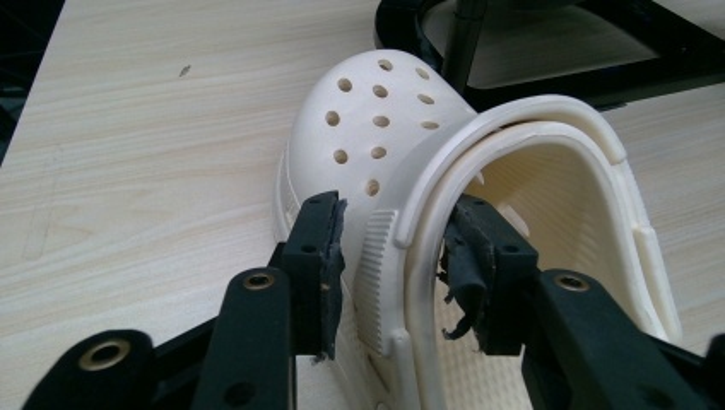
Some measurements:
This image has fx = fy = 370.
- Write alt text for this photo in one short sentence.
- A black gripper's jaws straddle the edge of a cream-colored clog on a light wood-grain surface.
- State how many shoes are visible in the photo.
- One shoe
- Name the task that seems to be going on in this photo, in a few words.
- Gripping a shoe
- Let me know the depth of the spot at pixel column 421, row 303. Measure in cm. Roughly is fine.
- 9 cm
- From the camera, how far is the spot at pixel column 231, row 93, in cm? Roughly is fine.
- 28 cm
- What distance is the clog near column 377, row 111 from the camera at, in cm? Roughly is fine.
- 17 cm
